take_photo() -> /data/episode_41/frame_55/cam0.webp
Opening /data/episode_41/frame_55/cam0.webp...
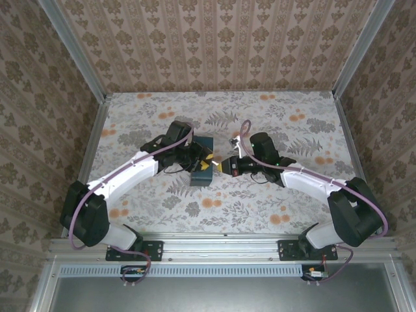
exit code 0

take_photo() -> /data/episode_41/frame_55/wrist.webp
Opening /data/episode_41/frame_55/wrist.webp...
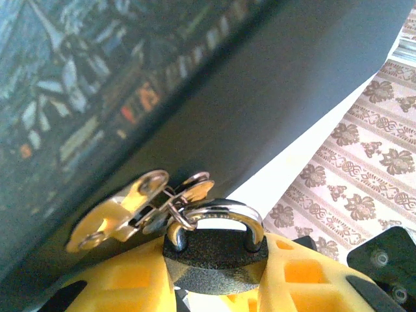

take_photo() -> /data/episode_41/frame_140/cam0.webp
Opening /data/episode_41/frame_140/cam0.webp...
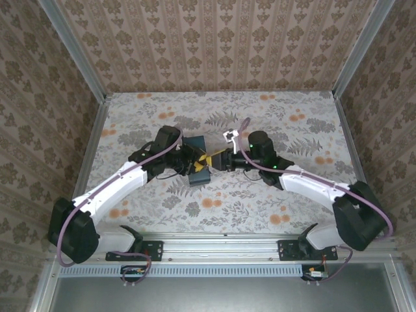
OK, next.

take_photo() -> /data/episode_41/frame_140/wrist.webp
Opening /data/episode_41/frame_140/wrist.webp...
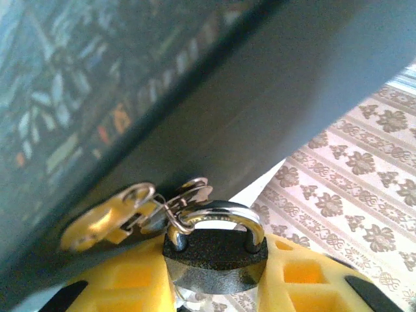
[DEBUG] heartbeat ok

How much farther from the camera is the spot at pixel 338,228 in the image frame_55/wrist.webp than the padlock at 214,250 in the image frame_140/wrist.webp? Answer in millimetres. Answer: 562 millimetres
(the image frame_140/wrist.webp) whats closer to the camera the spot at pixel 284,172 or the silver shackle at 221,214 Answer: the silver shackle at 221,214
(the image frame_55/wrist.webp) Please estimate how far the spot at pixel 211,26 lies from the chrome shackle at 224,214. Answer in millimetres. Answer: about 46 millimetres
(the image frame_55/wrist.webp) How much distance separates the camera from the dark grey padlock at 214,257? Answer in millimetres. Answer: about 72 millimetres
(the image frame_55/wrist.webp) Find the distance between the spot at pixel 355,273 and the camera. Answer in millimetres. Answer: about 64 millimetres
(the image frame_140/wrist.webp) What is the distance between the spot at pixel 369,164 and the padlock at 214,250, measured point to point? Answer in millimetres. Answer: about 733 millimetres
